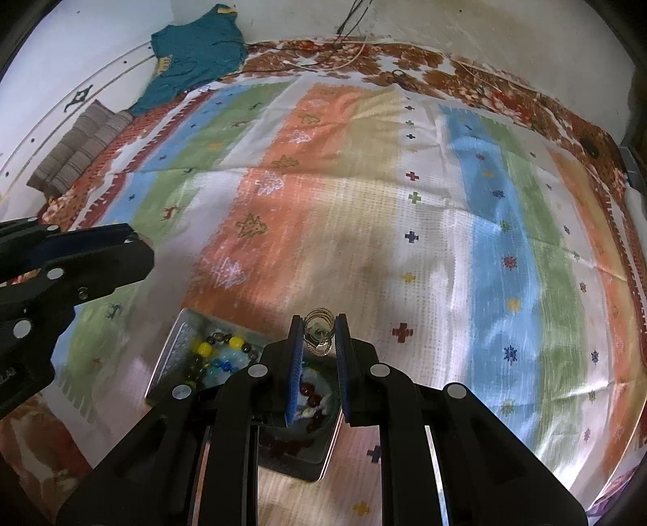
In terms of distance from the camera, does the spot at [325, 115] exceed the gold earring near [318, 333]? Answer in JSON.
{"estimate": true}
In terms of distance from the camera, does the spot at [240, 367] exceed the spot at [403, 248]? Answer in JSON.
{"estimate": false}
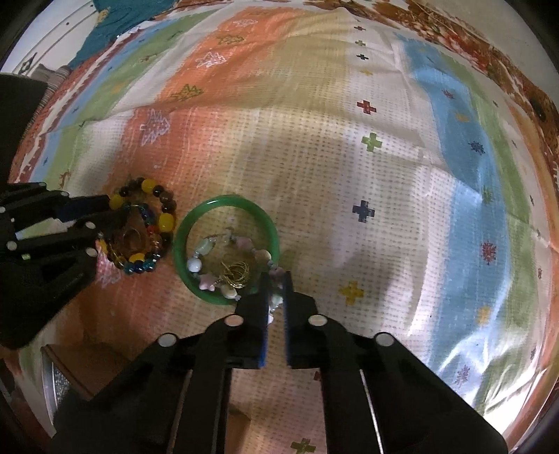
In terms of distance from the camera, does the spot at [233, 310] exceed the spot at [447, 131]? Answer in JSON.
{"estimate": false}
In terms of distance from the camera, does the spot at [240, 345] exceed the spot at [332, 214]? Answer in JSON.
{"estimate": false}
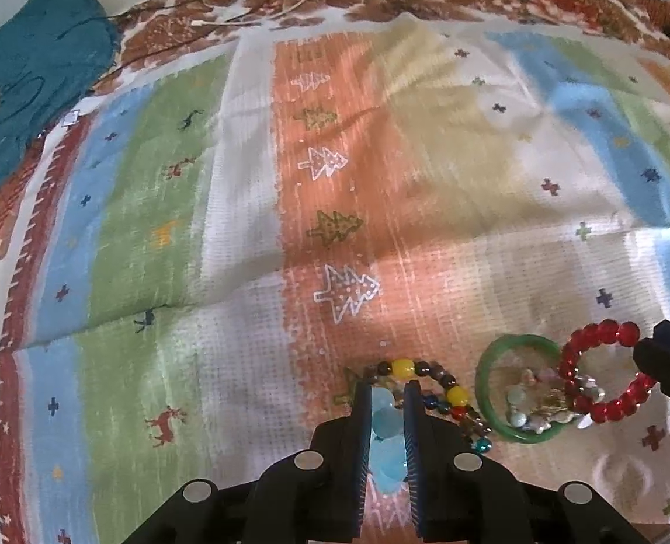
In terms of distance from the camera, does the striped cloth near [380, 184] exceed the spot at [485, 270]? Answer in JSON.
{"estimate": true}
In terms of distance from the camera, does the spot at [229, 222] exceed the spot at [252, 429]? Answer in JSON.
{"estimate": true}
